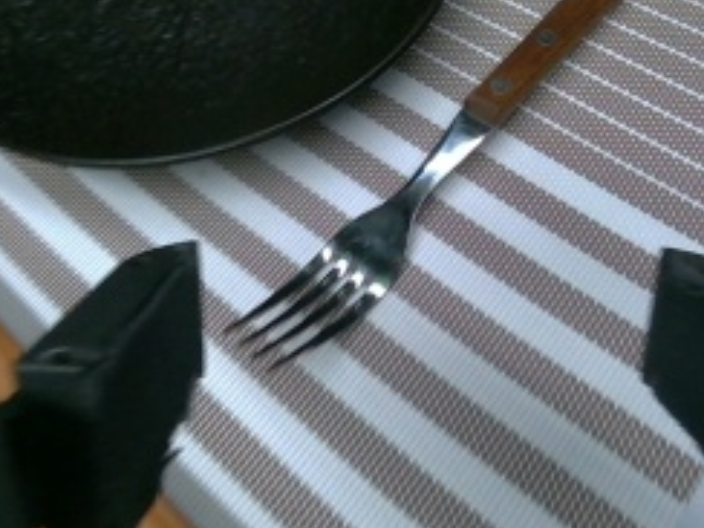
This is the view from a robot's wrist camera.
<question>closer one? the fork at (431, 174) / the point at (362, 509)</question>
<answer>The nearer one is the point at (362, 509).</answer>
